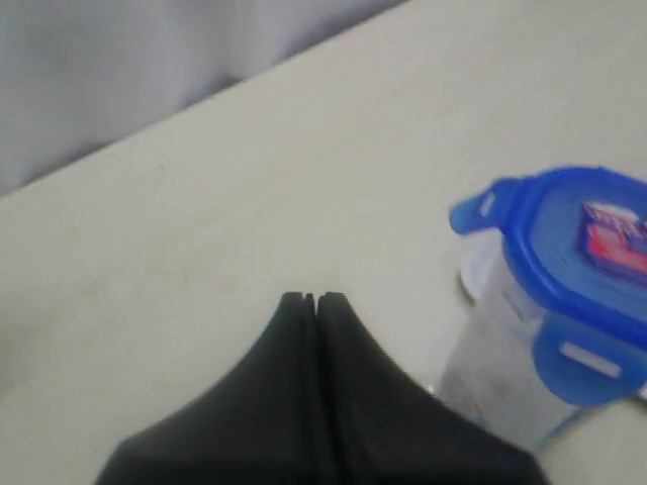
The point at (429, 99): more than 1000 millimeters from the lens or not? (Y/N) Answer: N
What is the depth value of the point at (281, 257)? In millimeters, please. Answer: Approximately 394 millimeters.
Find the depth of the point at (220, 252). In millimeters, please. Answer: 397 millimeters or so.
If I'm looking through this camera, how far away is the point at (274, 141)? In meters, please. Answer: Roughly 0.492 meters.
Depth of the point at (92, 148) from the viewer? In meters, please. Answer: Somewhere near 0.471 meters.
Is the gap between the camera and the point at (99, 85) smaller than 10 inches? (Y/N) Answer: N
